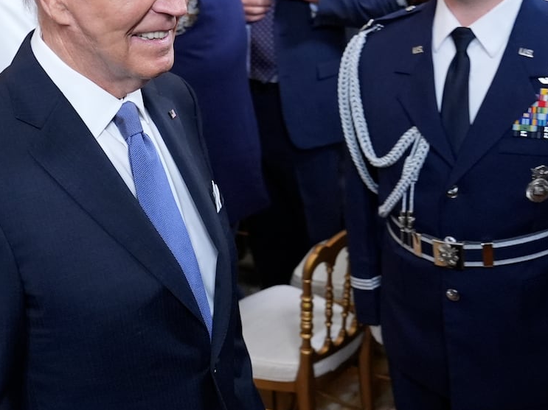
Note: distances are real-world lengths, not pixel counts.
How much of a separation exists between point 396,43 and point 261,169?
1316 millimetres

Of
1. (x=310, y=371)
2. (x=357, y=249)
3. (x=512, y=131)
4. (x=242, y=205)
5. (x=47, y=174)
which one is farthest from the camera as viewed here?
(x=242, y=205)

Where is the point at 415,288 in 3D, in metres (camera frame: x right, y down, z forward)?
(0.27, 0.16, 1.92)

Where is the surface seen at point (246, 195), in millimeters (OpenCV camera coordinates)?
(-86, -30, 3064)

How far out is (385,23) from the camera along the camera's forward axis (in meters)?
2.01

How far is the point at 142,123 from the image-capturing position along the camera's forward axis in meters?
1.40

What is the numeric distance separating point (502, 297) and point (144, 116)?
78cm

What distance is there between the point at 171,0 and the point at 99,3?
0.10 meters

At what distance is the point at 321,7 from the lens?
10.00 feet

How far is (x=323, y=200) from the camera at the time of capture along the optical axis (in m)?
3.33

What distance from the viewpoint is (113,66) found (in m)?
1.29

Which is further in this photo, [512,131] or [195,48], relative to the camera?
[195,48]

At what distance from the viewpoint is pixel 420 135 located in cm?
186

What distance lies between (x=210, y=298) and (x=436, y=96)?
0.67 m

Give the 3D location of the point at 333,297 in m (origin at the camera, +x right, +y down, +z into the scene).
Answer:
(0.16, 0.26, 2.75)

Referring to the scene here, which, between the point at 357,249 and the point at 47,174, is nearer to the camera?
the point at 47,174

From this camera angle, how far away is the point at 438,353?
1917 millimetres

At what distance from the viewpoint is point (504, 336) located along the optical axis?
73.2 inches

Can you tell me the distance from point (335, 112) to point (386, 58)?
1.26m

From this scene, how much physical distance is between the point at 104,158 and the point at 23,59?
0.18m

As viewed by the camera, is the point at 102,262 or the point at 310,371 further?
the point at 310,371

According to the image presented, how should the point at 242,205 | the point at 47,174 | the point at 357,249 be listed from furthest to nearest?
the point at 242,205 → the point at 357,249 → the point at 47,174

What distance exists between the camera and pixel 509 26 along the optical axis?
5.97 ft
